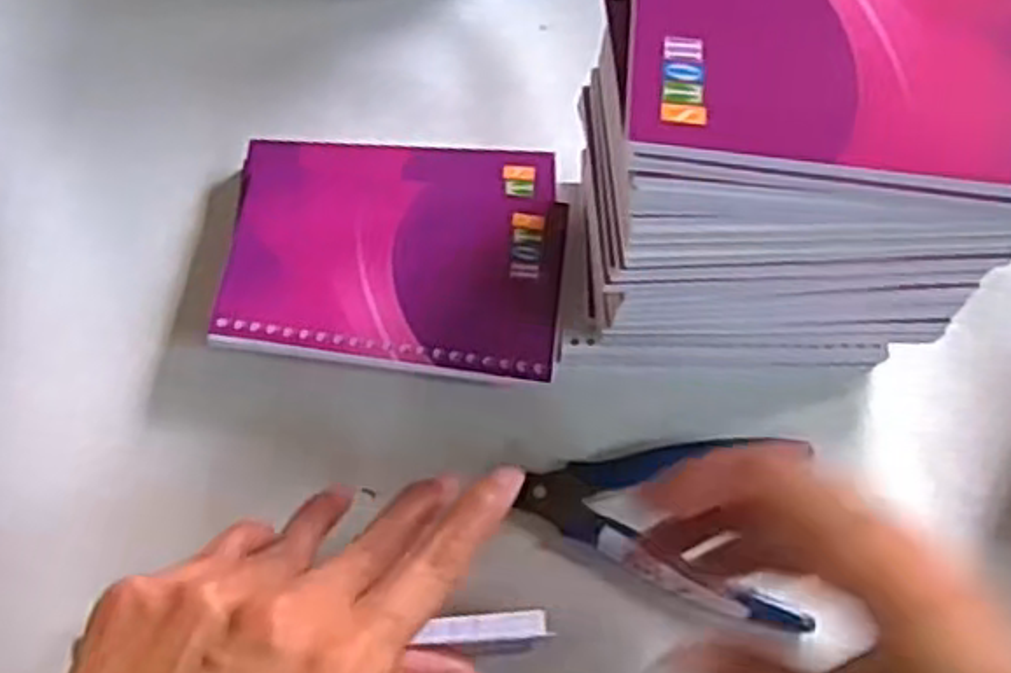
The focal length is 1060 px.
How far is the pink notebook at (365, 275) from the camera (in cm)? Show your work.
Edge pixels: (224, 262), (563, 262)
Physical span ≈ 13.6 cm
Span in pixels = 563 − 224 = 339 px
Depth = focal length × physical span ÷ span in pixels = 1060 × 13.6 ÷ 339 = 42.5 cm
